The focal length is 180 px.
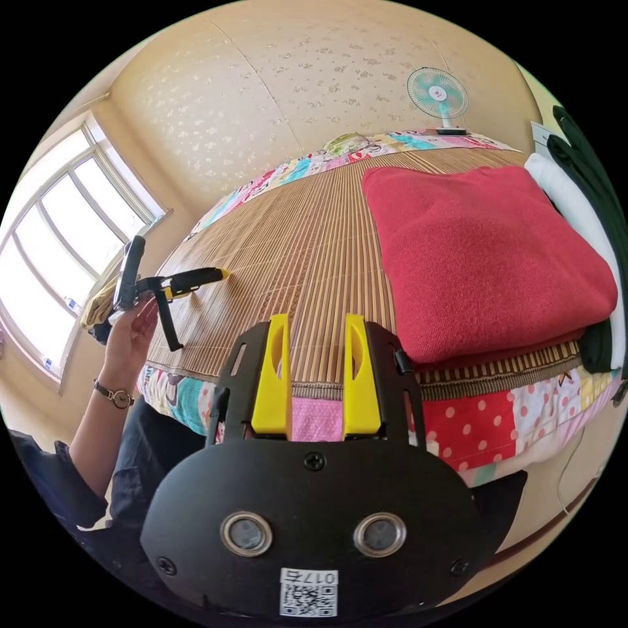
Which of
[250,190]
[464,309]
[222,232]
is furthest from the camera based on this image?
[250,190]

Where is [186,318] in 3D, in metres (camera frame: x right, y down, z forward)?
(-0.325, -0.003, 0.405)

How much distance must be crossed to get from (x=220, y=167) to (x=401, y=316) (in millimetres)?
2229

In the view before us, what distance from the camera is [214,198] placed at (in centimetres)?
167.3

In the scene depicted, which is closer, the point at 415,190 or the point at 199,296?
the point at 415,190

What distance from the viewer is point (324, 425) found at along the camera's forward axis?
0.15m

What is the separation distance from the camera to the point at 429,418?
11.9 centimetres

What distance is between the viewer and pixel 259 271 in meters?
0.37

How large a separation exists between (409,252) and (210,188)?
2351mm

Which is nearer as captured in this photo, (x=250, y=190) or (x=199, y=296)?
(x=199, y=296)

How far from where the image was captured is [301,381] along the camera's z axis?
19.1cm

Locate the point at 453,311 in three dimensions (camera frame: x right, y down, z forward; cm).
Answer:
(8.8, -0.5, 9.4)

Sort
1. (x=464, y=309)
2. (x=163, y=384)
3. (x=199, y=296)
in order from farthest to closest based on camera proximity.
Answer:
(x=199, y=296) → (x=163, y=384) → (x=464, y=309)

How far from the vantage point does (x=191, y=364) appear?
28.9 centimetres

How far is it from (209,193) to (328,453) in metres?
2.45

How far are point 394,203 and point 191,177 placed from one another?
238.7 cm

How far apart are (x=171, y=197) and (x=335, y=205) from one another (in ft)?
7.54

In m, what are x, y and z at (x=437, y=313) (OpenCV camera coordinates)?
(0.080, -0.004, 0.101)

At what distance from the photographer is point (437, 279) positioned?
0.11 m

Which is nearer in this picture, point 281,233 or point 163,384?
point 163,384

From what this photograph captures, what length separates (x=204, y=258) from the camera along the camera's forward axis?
0.62 metres

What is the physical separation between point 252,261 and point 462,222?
1.334 ft

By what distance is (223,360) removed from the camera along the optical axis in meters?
0.26
